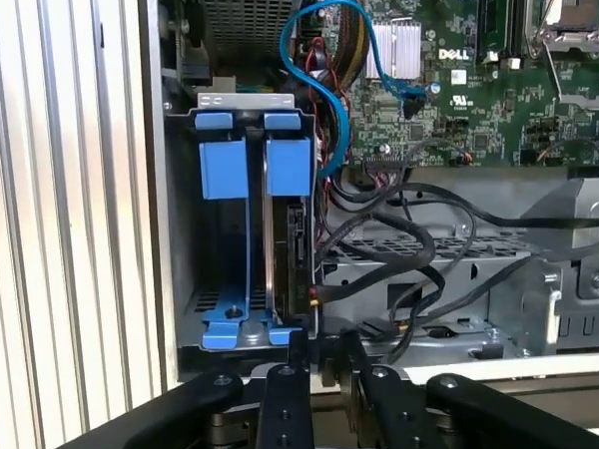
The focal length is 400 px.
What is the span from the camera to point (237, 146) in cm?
18.2

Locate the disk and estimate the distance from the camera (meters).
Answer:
(295, 265), 0.194 meters

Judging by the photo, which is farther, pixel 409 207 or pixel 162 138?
pixel 409 207

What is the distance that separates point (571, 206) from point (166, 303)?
27.1 centimetres

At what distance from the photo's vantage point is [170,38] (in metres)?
0.191

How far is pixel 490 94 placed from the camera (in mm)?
336

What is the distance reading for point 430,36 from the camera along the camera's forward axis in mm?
320

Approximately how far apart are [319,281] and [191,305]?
79 millimetres

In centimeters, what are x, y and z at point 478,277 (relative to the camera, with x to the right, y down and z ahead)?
(12.0, 3.6, 26.6)

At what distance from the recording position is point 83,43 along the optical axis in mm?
309

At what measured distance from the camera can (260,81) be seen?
30.4 centimetres

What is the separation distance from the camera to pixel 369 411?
0.309ft

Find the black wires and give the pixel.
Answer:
[369,277]

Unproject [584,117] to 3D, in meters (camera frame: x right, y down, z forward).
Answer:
(0.252, -0.095, 0.350)

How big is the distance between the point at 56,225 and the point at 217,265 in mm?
137

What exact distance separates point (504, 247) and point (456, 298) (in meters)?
0.065

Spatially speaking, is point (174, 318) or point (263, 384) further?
point (174, 318)

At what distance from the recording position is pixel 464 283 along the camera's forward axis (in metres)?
0.267

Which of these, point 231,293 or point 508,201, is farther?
point 508,201
